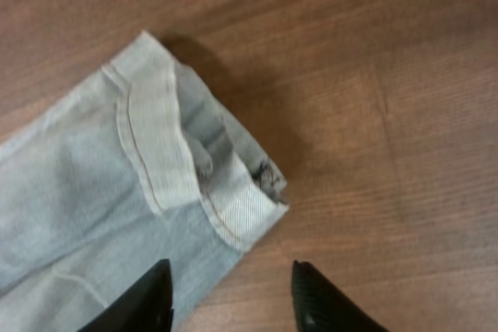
- In this picture, how far from the camera is the denim?
- 6.6 inches
- Side of the denim with respect to the end effector: left or right?
- left
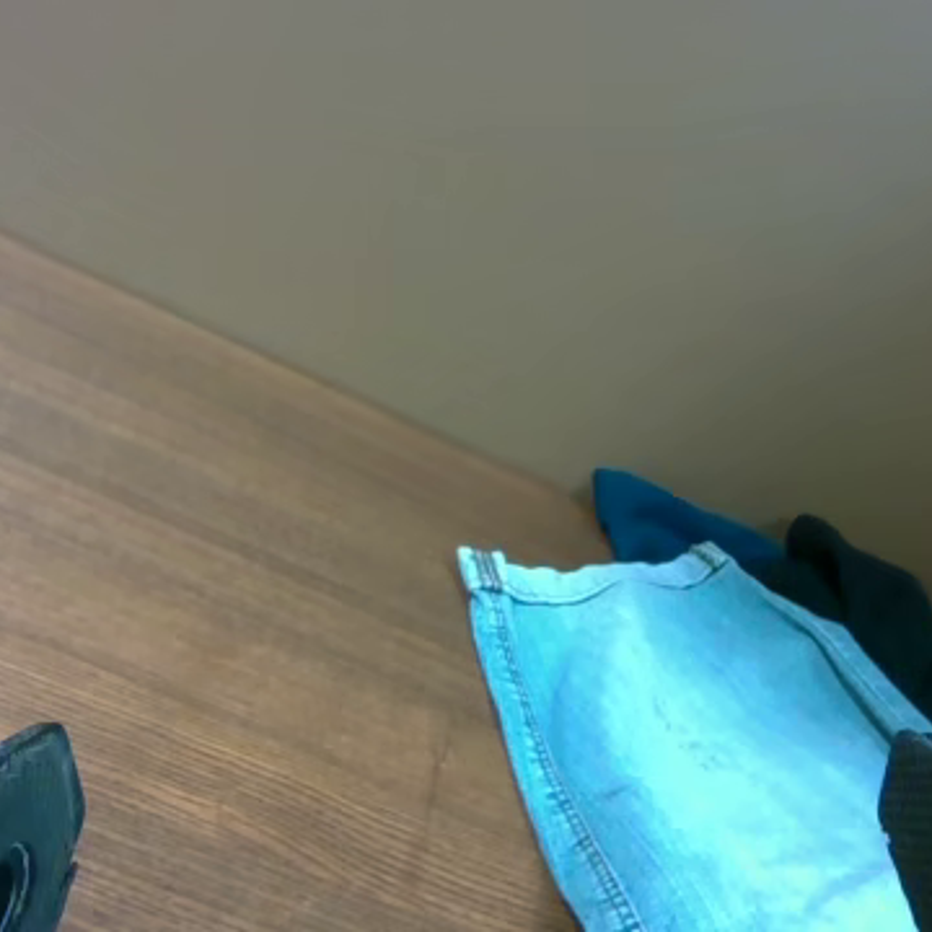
- In this picture, how far from the camera is the denim at (x=700, y=710)?
- 16.9 inches
- Side of the denim at (x=700, y=710) with respect to the end effector: left or right?
- right
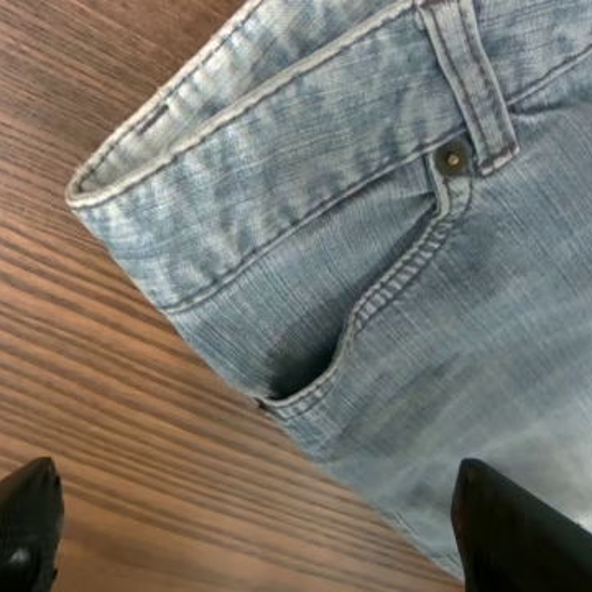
- In this picture, how far from the camera is the denim?
- 7.3 inches
- Side of the denim with respect to the end effector: left or right?
- right
